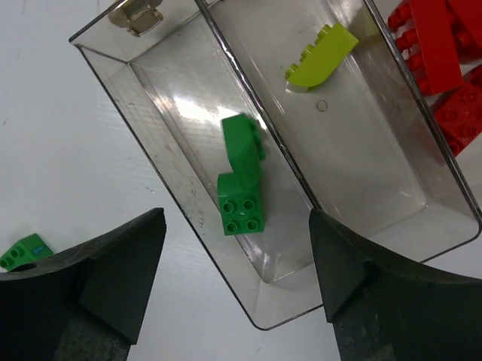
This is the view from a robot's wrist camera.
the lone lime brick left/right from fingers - Right: 5.2 centimetres
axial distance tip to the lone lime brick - 10.1 centimetres
